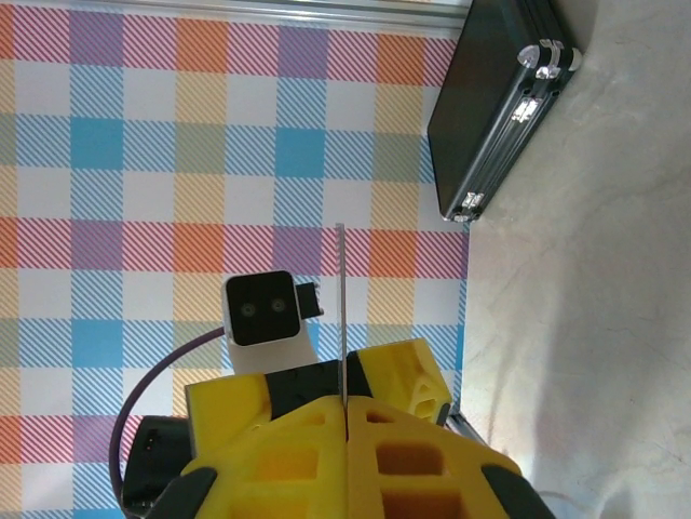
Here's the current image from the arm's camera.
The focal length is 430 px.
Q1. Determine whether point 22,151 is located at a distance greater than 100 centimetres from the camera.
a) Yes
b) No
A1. b) No

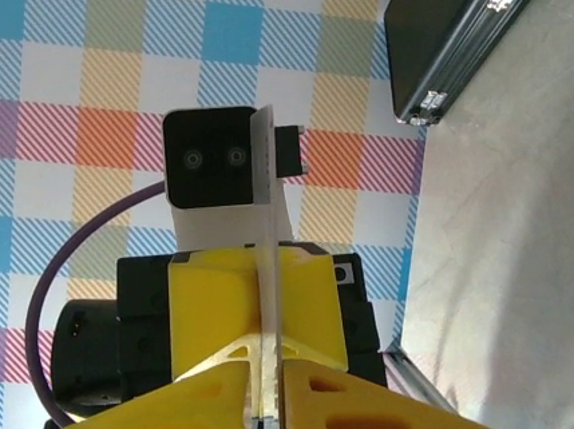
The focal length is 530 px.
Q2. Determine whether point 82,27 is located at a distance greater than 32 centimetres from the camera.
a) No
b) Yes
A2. b) Yes

